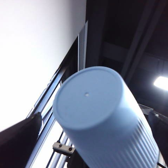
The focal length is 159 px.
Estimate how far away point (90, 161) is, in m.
0.12
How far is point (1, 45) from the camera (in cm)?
79.6
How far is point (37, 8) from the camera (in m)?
0.94
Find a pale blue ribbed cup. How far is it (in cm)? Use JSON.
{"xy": [96, 105], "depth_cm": 10.2}
